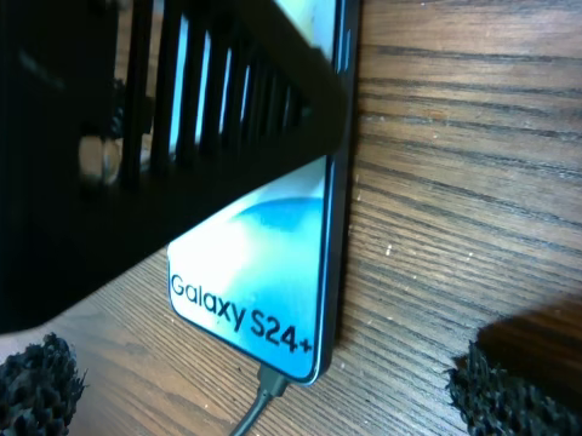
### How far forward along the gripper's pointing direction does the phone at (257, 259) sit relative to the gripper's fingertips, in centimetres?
Something like 3.7 cm.

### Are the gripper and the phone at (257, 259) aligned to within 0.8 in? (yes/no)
yes

